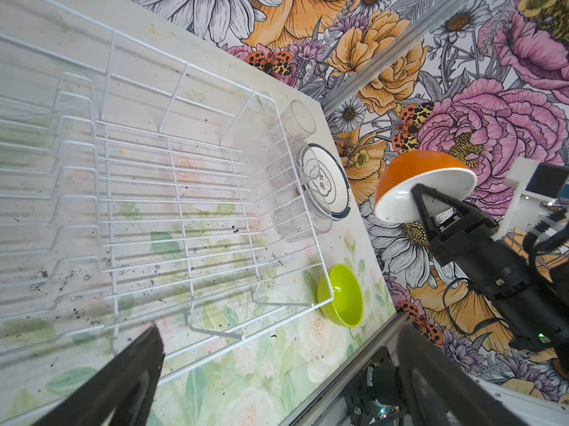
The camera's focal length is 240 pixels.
i need the depth for the lime-green bowl located at 341,295
Give it in inches. Roughly is fine. Leave out the unit.

20

Tell me whether the point at 440,380 is closer to the camera than the point at 391,201.

Yes

From where the camera is, is the point at 234,233 the more distant one compared to the point at 230,389?

Yes

Distance, the point at 95,61 to the point at 234,233 (inches)? Roughly is fine. Leave out the unit.

12

From where this photo was taken, how far away is the point at 95,61 (inches)? Roughly is fine. Leave out the unit.

13

